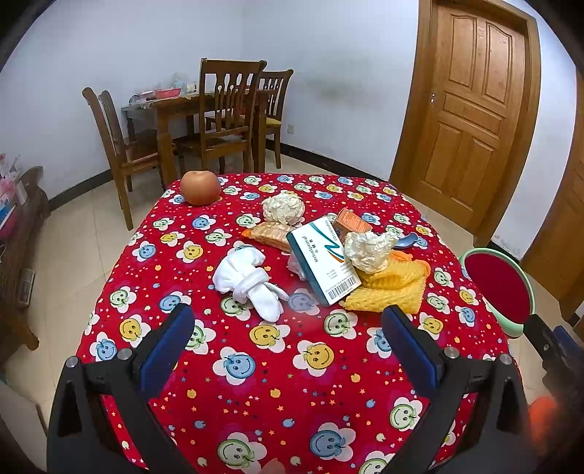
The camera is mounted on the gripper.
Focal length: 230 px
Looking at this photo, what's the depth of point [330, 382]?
0.169 m
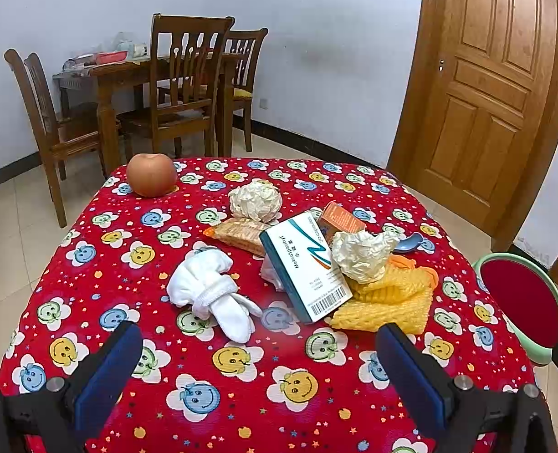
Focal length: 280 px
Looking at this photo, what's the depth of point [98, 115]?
0.949 m
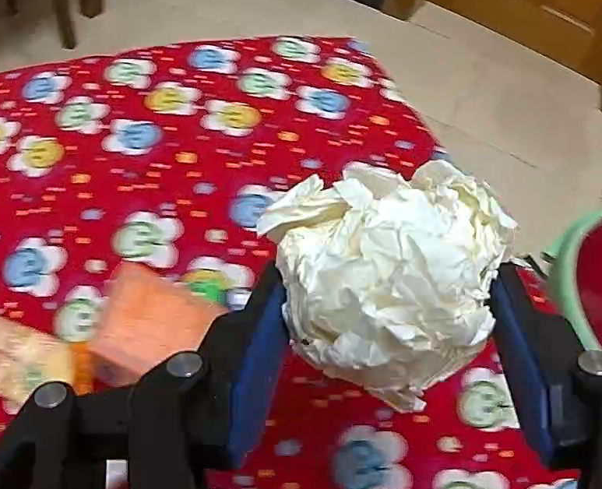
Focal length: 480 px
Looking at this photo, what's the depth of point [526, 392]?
0.077 m
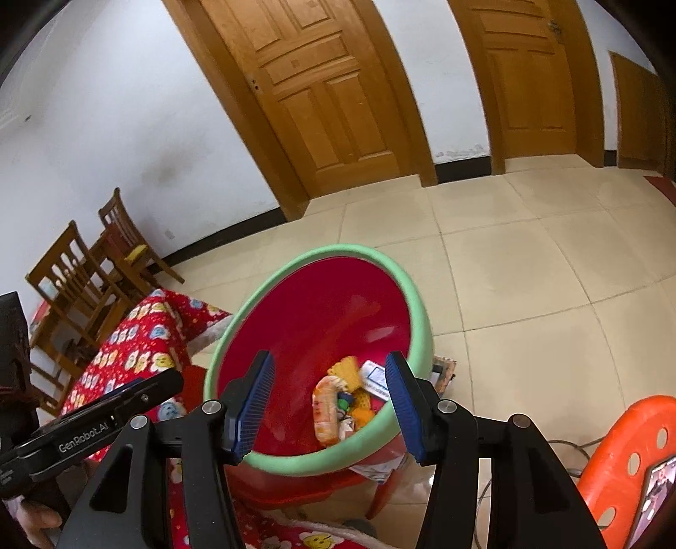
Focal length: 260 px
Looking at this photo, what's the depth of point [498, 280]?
0.781 m
